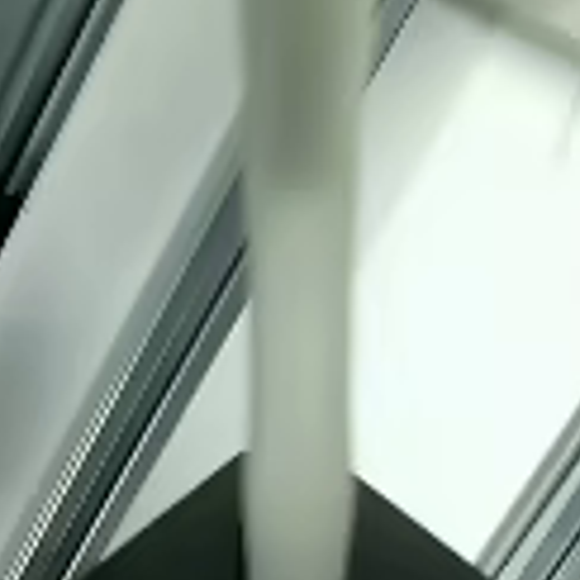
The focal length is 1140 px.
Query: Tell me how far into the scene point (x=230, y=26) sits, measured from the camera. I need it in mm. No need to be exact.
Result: The distance from the camera to point (x=230, y=26) comes out to 298 mm.
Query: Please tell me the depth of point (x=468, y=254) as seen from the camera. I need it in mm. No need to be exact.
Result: In camera coordinates, point (x=468, y=254) has a depth of 325 mm.
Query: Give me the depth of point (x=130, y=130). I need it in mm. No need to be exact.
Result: Measured from the camera, point (x=130, y=130) is 305 mm away.
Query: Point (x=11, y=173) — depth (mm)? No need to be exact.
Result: The z-distance from the camera to point (x=11, y=173) is 312 mm.
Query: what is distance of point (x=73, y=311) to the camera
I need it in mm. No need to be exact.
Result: In this image, the depth of point (x=73, y=311) is roughly 318 mm.
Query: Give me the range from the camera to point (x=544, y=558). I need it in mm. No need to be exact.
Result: The z-distance from the camera to point (x=544, y=558) is 359 mm.
